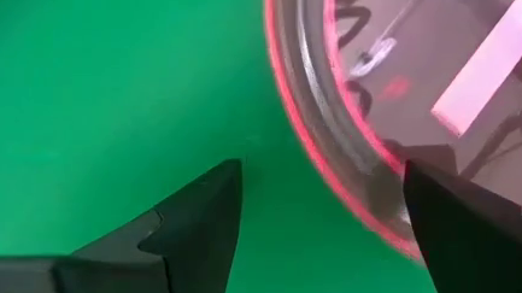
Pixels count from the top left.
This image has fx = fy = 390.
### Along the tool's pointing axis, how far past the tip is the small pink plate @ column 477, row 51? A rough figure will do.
Around 0.02 meters forward.

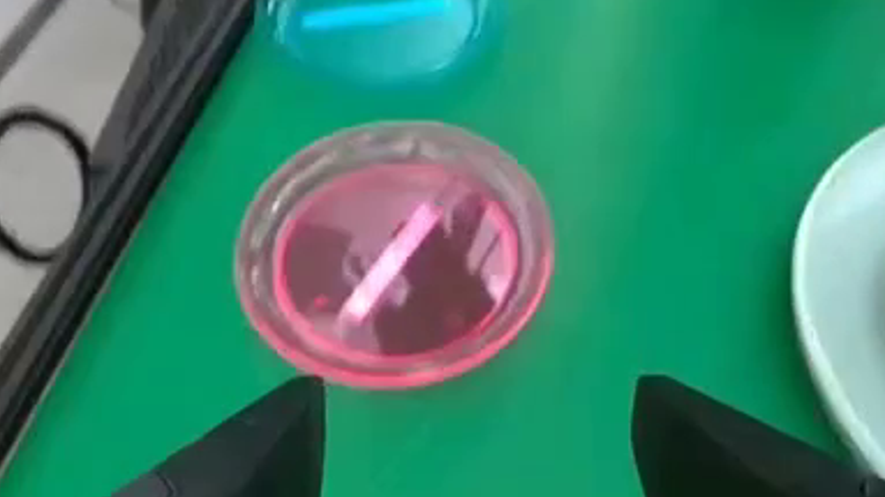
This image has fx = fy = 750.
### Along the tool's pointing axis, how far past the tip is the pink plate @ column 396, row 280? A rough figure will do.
Around 0.26 meters forward.

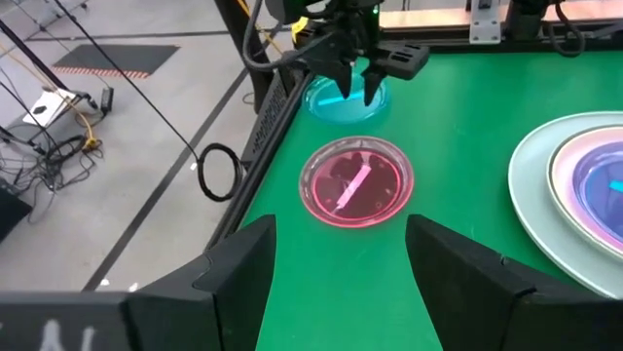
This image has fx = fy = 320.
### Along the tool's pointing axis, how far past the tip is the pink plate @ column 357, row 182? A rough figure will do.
Around 0.32 meters forward.

